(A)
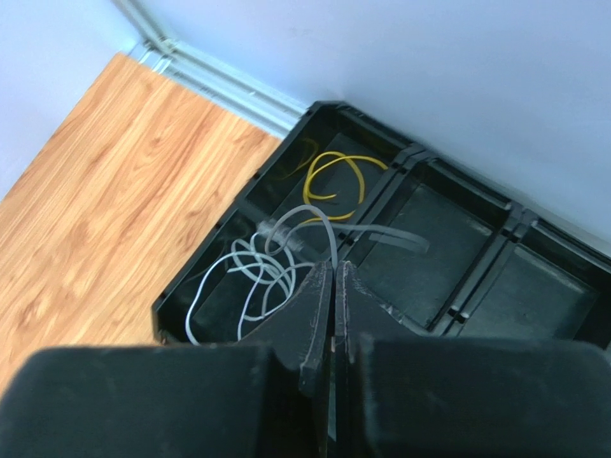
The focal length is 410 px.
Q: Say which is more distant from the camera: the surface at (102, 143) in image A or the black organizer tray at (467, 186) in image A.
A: The surface at (102, 143) in image A.
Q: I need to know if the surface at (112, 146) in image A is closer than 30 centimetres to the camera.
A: No.
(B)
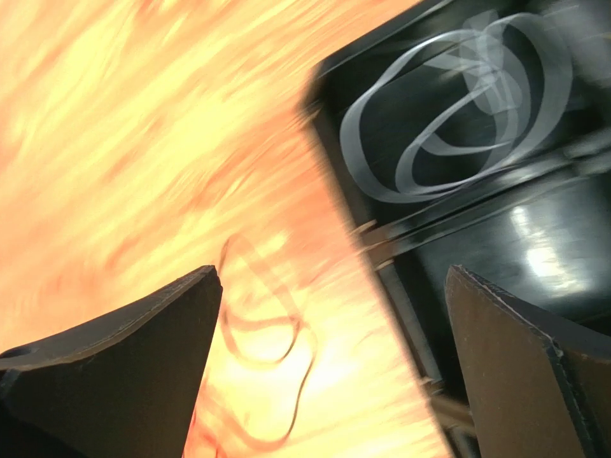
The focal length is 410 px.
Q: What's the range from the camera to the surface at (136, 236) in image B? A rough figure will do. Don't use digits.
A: Forty-three centimetres.
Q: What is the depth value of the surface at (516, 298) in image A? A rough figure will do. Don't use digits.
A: Forty-two centimetres.
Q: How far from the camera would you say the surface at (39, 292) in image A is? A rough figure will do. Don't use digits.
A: Fifty-five centimetres.
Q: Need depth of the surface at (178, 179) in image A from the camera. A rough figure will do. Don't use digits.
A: Fifty-five centimetres.
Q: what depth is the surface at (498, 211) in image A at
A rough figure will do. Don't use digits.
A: Forty-one centimetres.
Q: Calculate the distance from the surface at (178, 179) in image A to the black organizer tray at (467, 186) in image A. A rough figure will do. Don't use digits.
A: Thirty-six centimetres.
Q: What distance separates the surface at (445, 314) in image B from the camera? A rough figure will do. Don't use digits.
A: Thirty-one centimetres.
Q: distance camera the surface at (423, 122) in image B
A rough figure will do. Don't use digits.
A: Thirty-one centimetres.
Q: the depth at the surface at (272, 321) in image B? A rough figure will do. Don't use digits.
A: Thirty-eight centimetres.
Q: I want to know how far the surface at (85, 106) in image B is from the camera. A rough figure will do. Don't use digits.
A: Forty-four centimetres.
